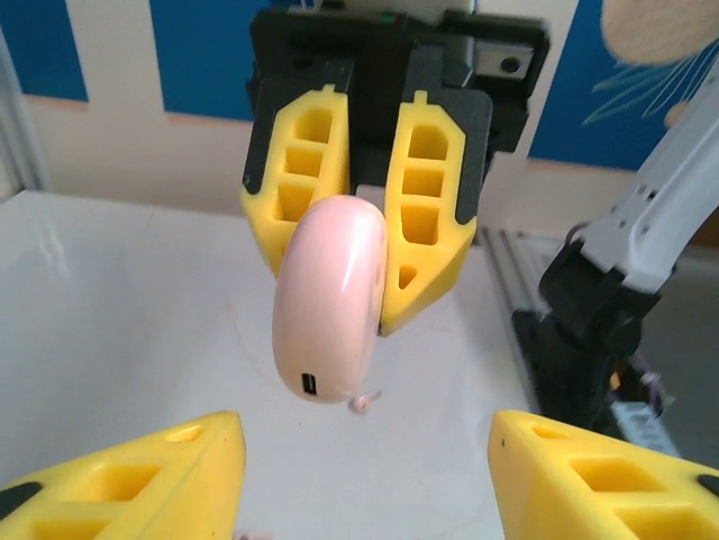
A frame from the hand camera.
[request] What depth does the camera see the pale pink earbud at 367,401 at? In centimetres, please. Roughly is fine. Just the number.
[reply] 42
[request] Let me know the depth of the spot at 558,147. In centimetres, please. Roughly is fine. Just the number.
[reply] 65
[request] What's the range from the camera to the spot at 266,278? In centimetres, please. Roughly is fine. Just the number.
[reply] 56
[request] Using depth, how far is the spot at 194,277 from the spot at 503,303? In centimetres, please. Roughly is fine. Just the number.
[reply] 39
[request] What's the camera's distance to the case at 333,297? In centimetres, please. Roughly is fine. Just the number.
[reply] 9
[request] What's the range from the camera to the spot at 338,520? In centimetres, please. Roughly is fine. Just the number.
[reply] 33
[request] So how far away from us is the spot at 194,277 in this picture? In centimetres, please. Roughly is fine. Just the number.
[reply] 54
